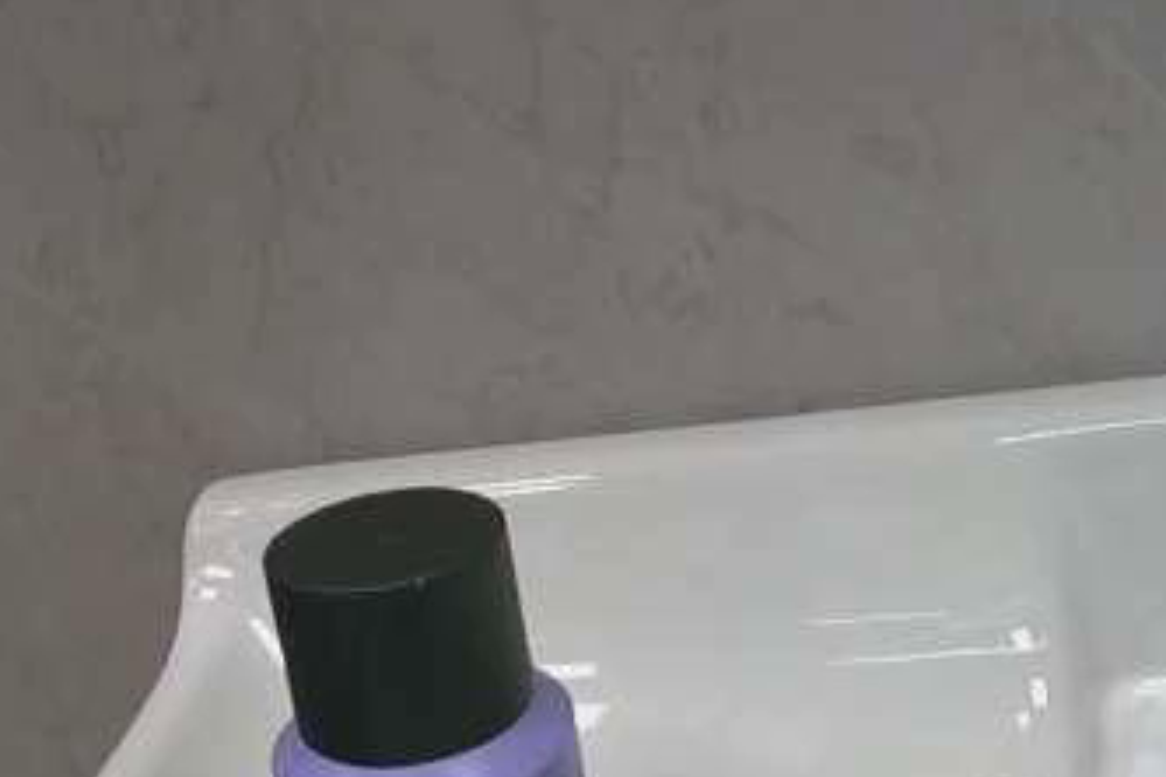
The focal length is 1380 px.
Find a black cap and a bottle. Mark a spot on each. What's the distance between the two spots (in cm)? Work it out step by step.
Black cap: at (386, 582), depth: about 17.2 cm
Bottle: at (428, 750), depth: about 17.7 cm
Gap in the image plane: about 2.2 cm
Depth gap = 17.7 - 17.2 = 0.5 cm
Distance = sqrt(gap in the image plane^2 + depth gap^2) = sqrt(2.2^2 + 0.5^2) = 2.3 cm
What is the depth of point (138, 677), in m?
0.409
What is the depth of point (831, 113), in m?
0.312
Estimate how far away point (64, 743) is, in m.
0.425
